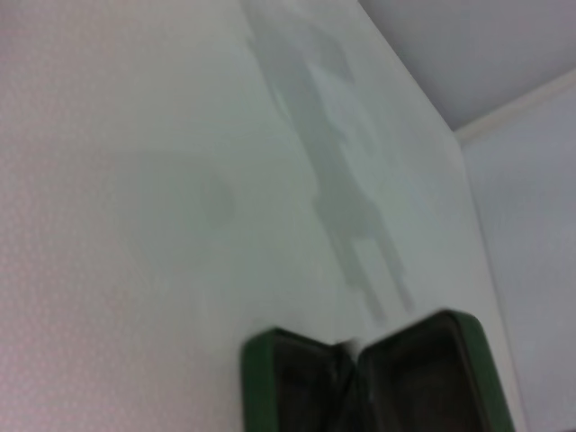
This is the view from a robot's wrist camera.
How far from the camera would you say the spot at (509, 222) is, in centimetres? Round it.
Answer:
It's about 54 centimetres away.
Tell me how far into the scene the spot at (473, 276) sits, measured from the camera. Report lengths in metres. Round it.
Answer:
I'd say 0.49 metres.
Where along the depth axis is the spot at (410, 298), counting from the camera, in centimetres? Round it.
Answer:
Estimated at 37 centimetres.
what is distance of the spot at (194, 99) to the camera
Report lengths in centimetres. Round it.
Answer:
I'd say 26 centimetres.
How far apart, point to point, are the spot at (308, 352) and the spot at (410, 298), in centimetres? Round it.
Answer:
Just about 16 centimetres.
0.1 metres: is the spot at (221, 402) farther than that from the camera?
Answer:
yes
